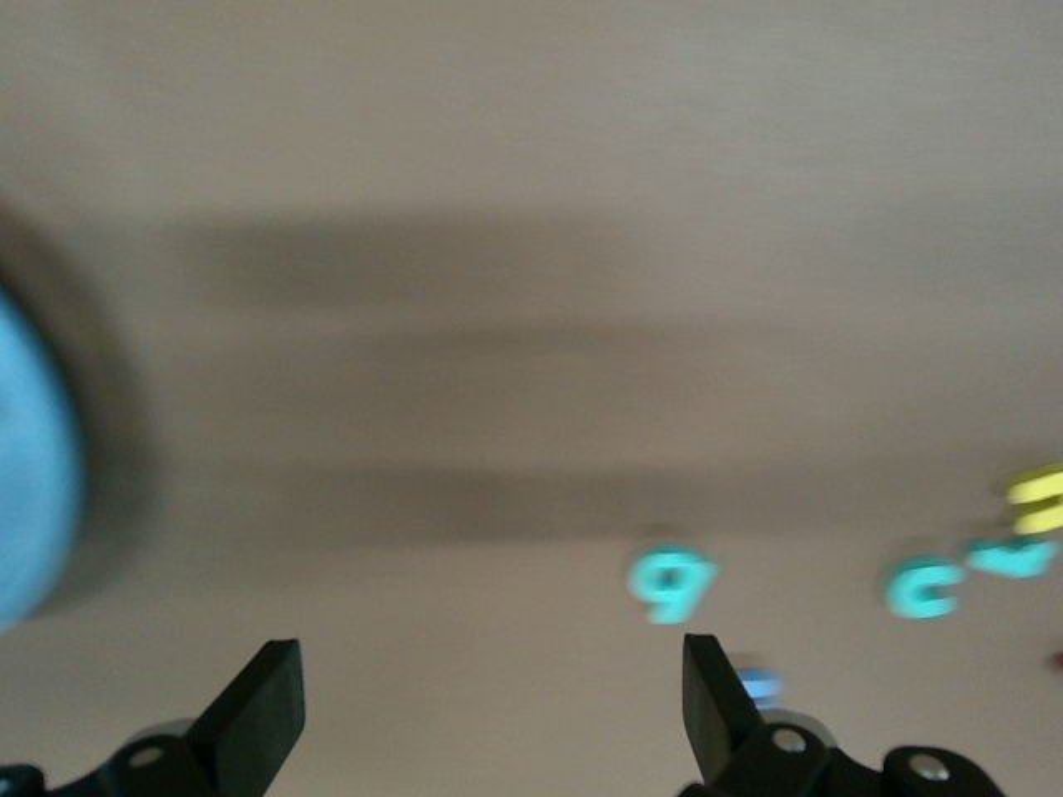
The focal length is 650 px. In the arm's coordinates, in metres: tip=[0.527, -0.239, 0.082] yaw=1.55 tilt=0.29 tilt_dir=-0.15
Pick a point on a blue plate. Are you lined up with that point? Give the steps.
Blue plate: at (42, 464)
Where the gripper would land: (518, 482)
Offset right in the picture ≈ -0.178 m
Offset up in the picture ≈ 0.013 m
Picture right, in the arm's axes = (cos(yaw), sin(yaw)) = (cos(1.55), sin(1.55)) = (0.021, 1.000)
Picture up, in the arm's axes = (-sin(yaw), cos(yaw)) = (-1.000, 0.021)
Move = offset right × picture right + offset up × picture up = -0.178 × (0.021, 1.000) + 0.013 × (-1.000, 0.021) = (-0.017, -0.178) m
Target = tip + move = (0.527, -0.239) + (-0.017, -0.178) = (0.510, -0.417) m
Distance to move = √((-0.017)² + (-0.178)²) = 0.179 m
Lined up (within 0.02 m)? 0.179 ≥ 0.02, so no
